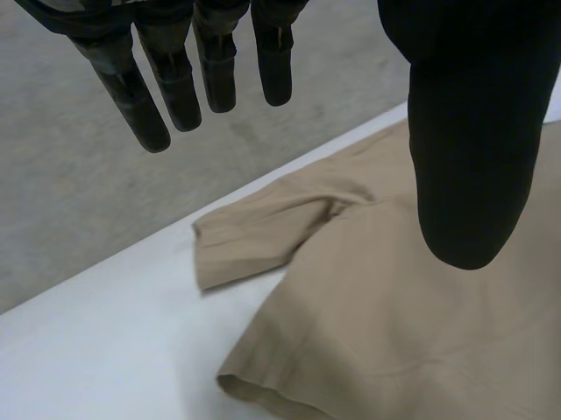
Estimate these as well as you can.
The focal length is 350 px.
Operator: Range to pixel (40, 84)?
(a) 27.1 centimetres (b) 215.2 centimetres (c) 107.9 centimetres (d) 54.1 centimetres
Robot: d
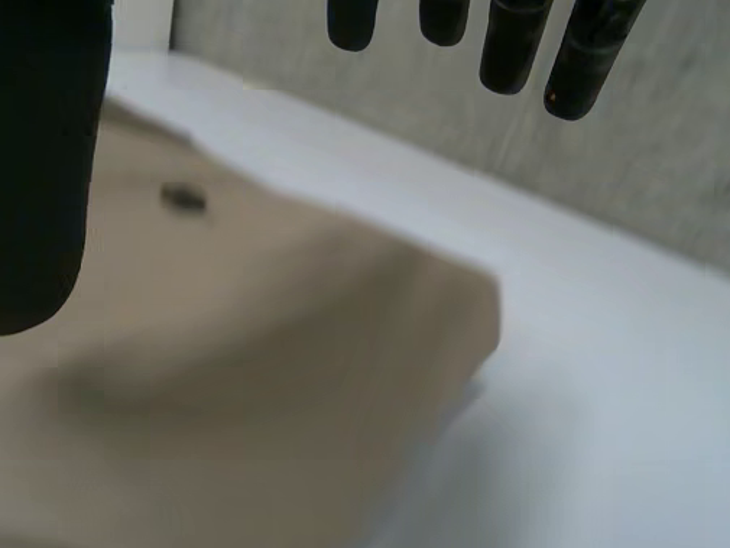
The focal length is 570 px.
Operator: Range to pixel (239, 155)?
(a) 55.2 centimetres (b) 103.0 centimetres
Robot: a
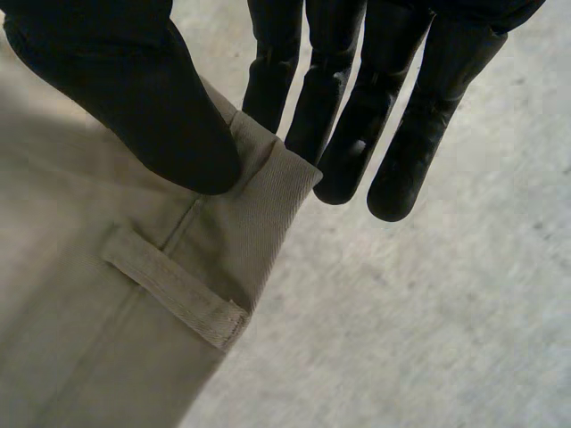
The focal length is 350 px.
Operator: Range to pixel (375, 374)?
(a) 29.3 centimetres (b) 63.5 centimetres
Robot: b
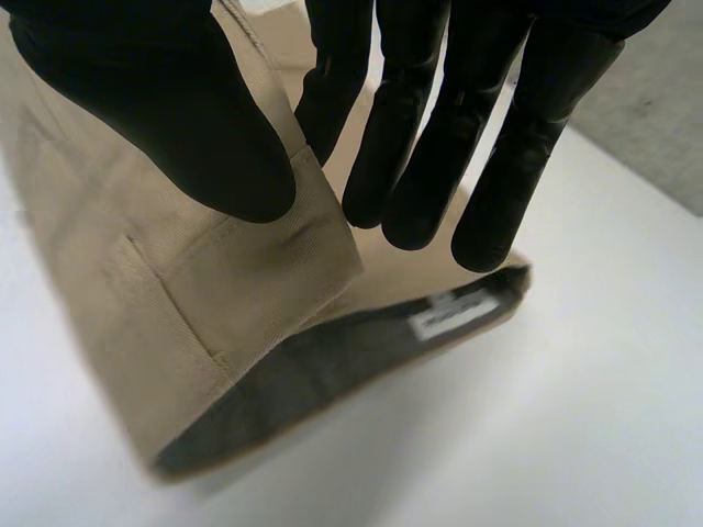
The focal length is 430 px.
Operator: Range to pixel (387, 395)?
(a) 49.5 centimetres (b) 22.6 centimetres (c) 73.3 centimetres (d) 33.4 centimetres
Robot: b
